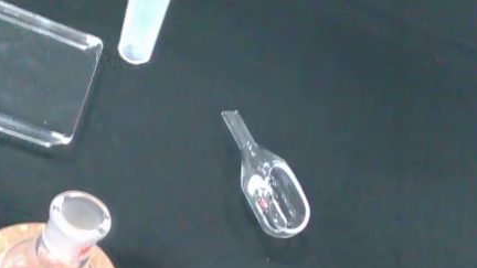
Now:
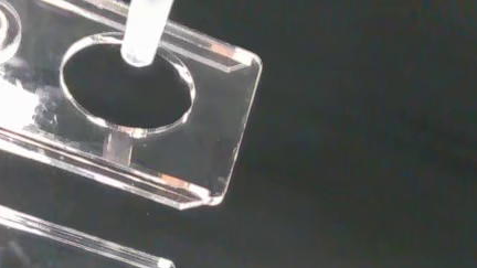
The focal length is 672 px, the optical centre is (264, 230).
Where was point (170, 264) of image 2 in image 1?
[97, 41]
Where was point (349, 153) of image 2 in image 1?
out of view
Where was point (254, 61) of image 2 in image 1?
out of view
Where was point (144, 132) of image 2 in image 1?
out of view
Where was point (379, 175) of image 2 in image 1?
out of view
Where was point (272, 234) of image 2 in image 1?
[188, 30]
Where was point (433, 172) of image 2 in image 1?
[329, 0]
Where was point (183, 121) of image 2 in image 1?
out of view
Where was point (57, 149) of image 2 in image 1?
out of view
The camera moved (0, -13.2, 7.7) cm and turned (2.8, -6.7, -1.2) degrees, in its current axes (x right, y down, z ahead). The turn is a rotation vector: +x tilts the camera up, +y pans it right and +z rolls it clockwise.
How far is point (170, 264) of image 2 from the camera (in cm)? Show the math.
In image 1: (97, 41)
Lens distortion: small
Corrected for the turn = (97, 41) rotated by (-2.8, 6.7, 1.2) degrees = (183, 77)
Disparity in y = 77 − 264 = -187 px
Pixels from centre = 77 − 230 = -153 px
Depth = (focal length × move down − pixels from centre × move ahead) / disparity = (672 × (-13.2) − (-153) × 7.7) / (-187) = (-8870.4 − (-1178.1)) / (-187) = -7692.3 / (-187) = 41.1 cm
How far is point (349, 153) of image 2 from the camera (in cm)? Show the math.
In image 1: out of view, so can't triangulate
Depth ≈ 52.0 cm
